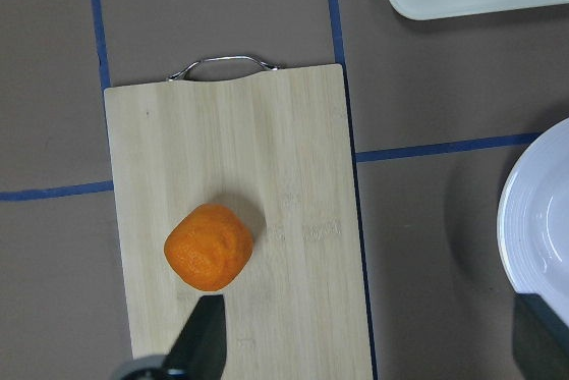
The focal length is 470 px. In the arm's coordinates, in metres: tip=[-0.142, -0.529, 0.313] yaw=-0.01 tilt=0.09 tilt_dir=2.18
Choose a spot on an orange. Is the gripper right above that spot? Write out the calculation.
Orange: at (209, 248)
Where the gripper would land: (357, 183)
Error right in the picture ~ -0.131 m
Error up in the picture ~ -0.046 m
Picture right, in the arm's axes = (cos(yaw), sin(yaw)) = (cos(-0.01), sin(-0.01)) = (1.000, -0.010)
Picture up, in the arm's axes = (-sin(yaw), cos(yaw)) = (0.010, 1.000)
Move = error right * picture right + error up * picture up = -0.131 * (1.000, -0.010) + (-0.046) * (0.010, 1.000) = (-0.131, -0.045) m
New position = tip + move = (-0.142, -0.529) + (-0.131, -0.045) = (-0.273, -0.574) m
Distance to move = sqrt((-0.131)**2 + (-0.045)**2) = 0.139 m
Lined up (within 0.02 m)? 0.139 >= 0.02, so no
